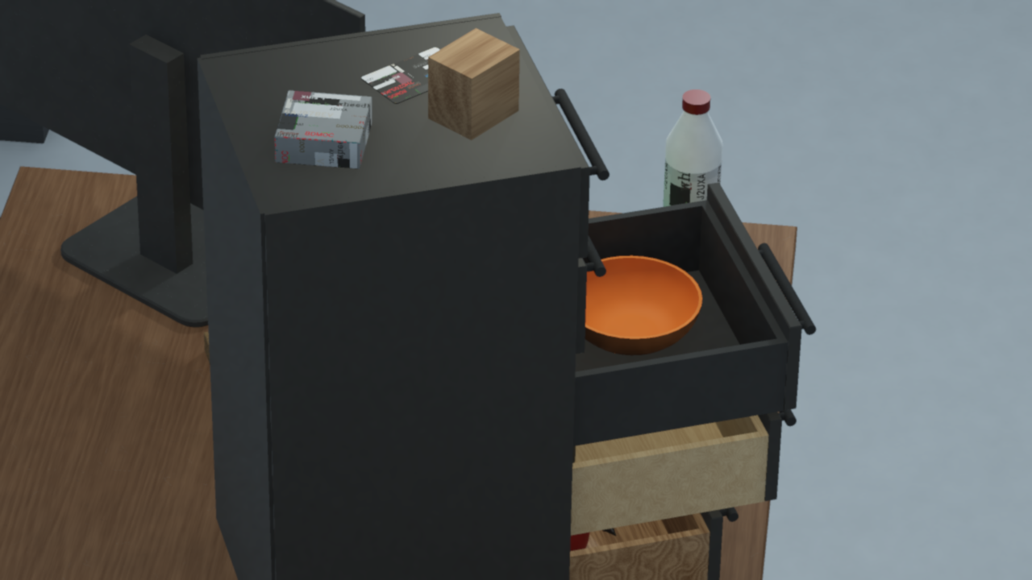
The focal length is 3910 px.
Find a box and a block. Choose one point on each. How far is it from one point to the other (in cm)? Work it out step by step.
Box: pixel (323, 130), depth: about 342.0 cm
Block: pixel (473, 84), depth: about 342.8 cm
Offset in the image plane: about 13.7 cm
Depth offset = 342.8 - 342.0 = 0.8 cm
Distance = sqrt(offset in the image plane^2 + depth offset^2) = sqrt(13.7^2 + 0.8^2) = 13.7 cm
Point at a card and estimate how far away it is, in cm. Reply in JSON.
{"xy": [402, 78], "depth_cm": 353.8}
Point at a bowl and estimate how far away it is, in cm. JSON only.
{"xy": [639, 305], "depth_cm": 379.3}
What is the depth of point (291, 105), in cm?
345.1
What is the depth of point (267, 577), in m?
3.63
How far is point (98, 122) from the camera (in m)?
4.21
